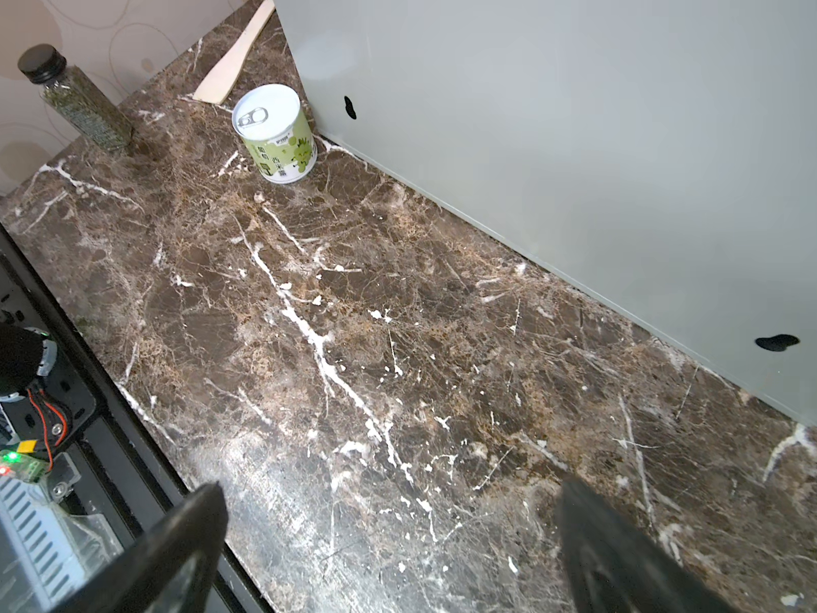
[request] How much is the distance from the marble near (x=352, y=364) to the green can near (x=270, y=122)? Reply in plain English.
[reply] Roughly 0.252 meters.
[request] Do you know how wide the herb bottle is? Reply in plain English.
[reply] Somewhere near 0.051 meters.
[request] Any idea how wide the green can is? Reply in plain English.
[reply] Around 0.068 meters across.
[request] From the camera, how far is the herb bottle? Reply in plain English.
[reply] 0.391 meters, roughly.
